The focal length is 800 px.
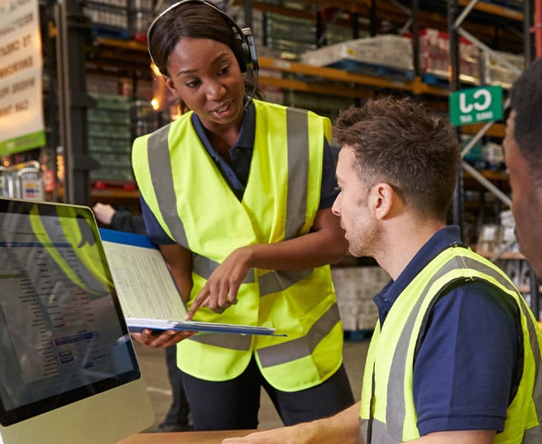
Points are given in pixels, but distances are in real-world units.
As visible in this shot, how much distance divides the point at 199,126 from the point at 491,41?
682cm

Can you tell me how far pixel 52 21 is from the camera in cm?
643

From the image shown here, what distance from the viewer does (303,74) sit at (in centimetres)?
581

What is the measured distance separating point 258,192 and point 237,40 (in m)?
0.41

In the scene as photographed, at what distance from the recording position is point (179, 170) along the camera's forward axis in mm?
2178

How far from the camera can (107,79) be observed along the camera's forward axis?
7467mm

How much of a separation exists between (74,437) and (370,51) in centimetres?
500

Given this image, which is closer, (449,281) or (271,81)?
(449,281)

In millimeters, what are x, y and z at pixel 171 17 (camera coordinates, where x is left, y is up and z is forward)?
(248, 513, 2059)

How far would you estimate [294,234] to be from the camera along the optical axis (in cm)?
217

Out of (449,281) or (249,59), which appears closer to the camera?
(449,281)

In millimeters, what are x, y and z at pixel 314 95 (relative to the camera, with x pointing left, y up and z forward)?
(-337, 960, 6108)

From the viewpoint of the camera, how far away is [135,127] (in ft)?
23.2

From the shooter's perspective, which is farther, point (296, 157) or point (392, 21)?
point (392, 21)

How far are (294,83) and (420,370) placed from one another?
15.6ft

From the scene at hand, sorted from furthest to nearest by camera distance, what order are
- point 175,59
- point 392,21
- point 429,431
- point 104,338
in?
point 392,21 → point 175,59 → point 104,338 → point 429,431

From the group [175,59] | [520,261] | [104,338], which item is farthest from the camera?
[520,261]

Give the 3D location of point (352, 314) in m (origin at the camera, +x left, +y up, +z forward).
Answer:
(-0.75, -0.86, 7.35)

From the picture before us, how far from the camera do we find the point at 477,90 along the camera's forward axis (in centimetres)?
423

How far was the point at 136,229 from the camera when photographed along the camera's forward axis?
3.80 m

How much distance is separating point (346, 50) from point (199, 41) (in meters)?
3.83

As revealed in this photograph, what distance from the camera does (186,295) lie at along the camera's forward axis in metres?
2.20

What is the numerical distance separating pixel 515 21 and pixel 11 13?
14.5ft
